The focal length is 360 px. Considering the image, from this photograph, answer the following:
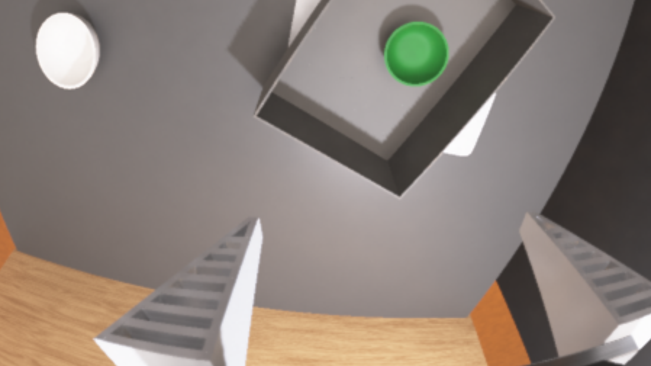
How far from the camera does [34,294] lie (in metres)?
0.533

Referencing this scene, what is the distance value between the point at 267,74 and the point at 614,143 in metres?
0.652

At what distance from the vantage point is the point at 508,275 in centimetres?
83.6

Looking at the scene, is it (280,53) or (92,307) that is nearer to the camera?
(280,53)

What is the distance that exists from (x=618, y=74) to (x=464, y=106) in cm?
46.8

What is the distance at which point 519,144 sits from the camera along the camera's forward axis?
0.480 m

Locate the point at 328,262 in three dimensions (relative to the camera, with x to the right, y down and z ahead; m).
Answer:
(0.005, 0.135, 0.601)

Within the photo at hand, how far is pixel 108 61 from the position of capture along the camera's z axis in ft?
1.254

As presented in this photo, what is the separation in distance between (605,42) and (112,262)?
3.034 ft

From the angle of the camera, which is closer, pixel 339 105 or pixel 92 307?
pixel 339 105

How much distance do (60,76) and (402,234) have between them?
559 millimetres

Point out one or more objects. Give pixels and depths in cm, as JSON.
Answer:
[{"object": "bin", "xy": [350, 39], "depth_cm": 38.5}, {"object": "bowl", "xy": [416, 54], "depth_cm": 39.3}]

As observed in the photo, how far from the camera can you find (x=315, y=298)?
66.1cm

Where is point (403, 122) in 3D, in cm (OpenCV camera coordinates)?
(10.1, -7.7, 45.0)

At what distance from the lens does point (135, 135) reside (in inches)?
17.59

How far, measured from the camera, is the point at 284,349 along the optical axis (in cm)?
61.1

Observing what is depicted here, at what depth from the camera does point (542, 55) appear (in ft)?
1.311
